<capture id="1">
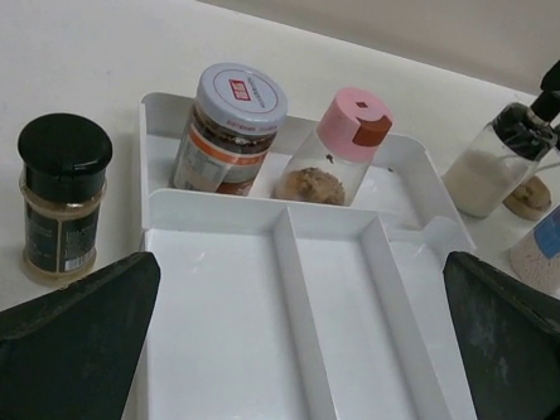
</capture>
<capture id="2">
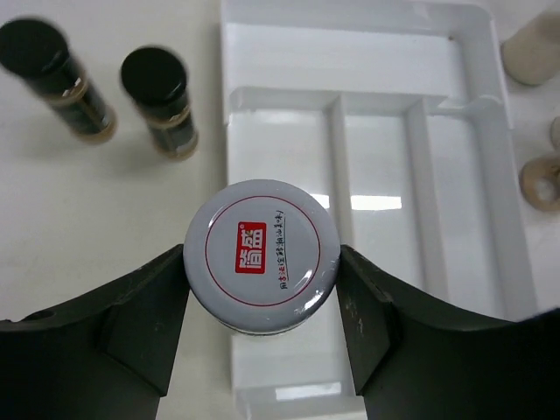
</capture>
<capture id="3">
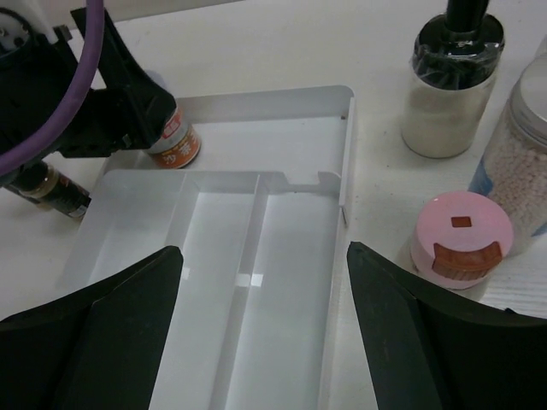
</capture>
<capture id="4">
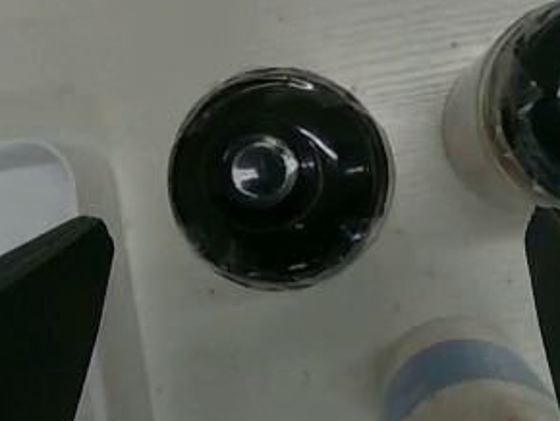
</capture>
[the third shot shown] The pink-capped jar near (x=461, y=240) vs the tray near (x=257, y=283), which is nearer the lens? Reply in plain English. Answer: The pink-capped jar is closest.
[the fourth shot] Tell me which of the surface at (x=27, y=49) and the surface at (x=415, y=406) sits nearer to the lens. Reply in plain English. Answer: The surface at (x=415, y=406) is the nearer one.
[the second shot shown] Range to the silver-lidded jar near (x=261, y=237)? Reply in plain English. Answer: Approximately 13.6 centimetres.
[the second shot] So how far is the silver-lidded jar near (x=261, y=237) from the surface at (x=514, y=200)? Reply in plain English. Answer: About 28.9 centimetres, straight-line.
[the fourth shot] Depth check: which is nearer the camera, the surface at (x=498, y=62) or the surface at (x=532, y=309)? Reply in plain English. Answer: The surface at (x=498, y=62) sits closer.
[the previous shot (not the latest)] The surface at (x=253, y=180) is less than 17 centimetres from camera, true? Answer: No.
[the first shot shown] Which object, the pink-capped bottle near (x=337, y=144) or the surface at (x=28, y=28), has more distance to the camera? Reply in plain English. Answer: Farther: the surface at (x=28, y=28)
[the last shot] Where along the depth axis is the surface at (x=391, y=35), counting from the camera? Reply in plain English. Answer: About 29.9 centimetres.
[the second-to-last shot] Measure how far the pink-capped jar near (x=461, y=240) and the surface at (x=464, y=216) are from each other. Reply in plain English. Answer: Around 1.4 centimetres.
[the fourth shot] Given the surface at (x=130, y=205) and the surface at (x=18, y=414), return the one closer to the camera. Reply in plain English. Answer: It looks like the surface at (x=18, y=414) is nearer.
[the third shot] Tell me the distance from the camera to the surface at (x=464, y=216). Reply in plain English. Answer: It's roughly 17.9 centimetres from the lens.
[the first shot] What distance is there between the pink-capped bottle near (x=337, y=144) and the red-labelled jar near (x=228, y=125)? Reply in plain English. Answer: 8.0 centimetres or so.
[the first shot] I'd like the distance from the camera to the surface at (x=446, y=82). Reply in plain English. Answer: The depth is 69.7 centimetres.
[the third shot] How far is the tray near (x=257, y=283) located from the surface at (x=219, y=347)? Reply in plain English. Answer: ~6.3 centimetres
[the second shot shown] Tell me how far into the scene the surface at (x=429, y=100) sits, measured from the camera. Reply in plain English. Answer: Somewhere near 32.2 centimetres.
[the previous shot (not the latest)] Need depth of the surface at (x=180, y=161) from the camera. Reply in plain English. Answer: Estimated at 36.9 centimetres.
